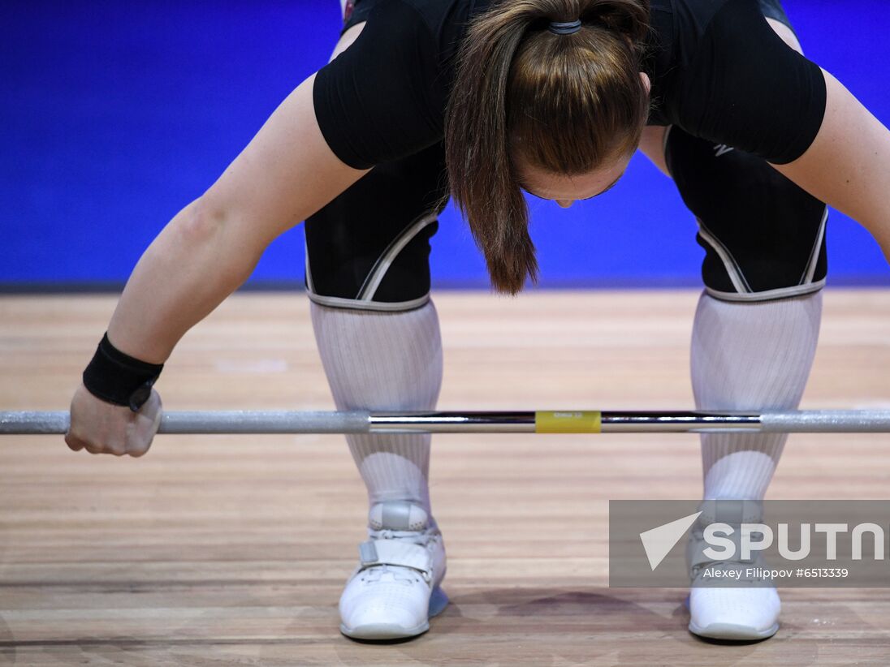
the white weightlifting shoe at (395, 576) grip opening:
0.1 meters.
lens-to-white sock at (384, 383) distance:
1.9 meters.
